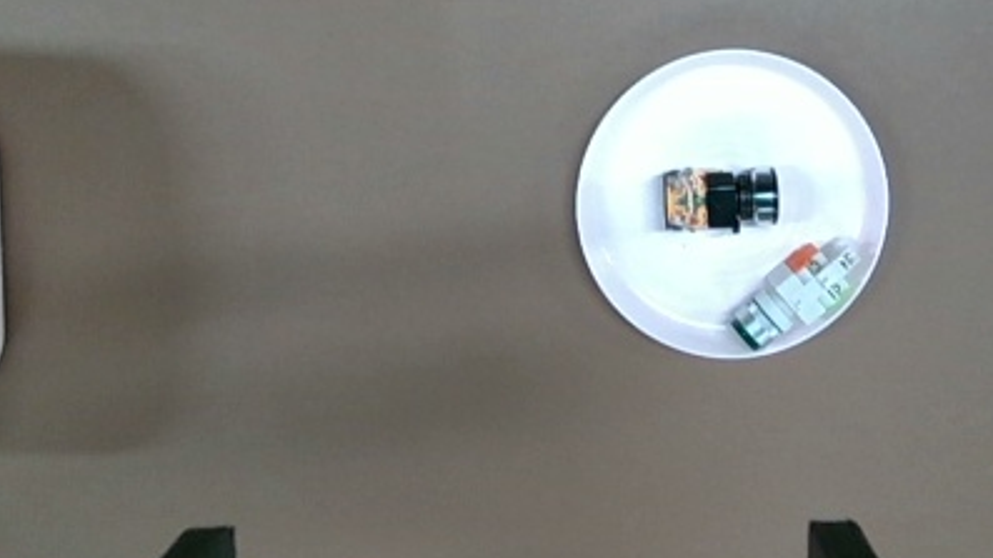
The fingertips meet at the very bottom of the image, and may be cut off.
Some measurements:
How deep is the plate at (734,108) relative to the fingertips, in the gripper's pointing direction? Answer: 0.429 m
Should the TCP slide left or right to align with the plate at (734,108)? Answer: right
